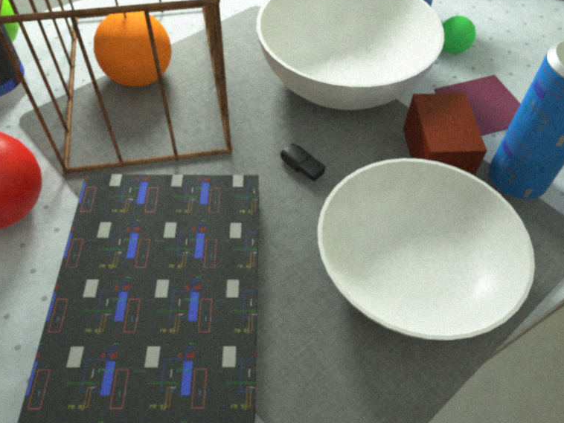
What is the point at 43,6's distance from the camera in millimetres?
1950

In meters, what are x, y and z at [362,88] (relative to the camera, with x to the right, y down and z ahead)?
(0.070, -0.106, 0.454)

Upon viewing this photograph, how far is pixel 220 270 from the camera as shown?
0.390 m

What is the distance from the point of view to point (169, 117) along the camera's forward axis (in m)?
0.441

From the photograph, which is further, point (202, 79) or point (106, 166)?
point (202, 79)

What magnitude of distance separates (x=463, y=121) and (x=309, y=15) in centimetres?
21.6

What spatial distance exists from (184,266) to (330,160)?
17.6 cm

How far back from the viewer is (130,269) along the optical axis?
38.9 cm

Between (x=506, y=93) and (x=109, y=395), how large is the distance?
1.542ft

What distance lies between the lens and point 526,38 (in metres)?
0.609

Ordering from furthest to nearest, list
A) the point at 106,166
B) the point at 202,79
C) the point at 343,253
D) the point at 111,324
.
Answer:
1. the point at 202,79
2. the point at 106,166
3. the point at 343,253
4. the point at 111,324

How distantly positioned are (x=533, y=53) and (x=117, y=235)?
1.608ft

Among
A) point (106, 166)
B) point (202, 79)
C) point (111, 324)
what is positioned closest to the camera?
point (111, 324)

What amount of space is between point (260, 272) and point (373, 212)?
0.354 ft

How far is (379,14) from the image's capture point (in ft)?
1.862

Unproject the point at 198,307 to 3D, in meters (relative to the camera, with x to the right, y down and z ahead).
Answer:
(-0.059, 0.068, 0.372)

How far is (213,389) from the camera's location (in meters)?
0.338

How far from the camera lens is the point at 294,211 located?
0.452m

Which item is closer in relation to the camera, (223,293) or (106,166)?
(223,293)

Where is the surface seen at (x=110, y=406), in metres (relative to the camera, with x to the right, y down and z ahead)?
(-0.108, 0.123, 0.331)

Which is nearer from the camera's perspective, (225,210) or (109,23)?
(225,210)

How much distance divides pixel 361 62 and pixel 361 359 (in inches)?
12.99

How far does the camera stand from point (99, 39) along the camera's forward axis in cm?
49.5
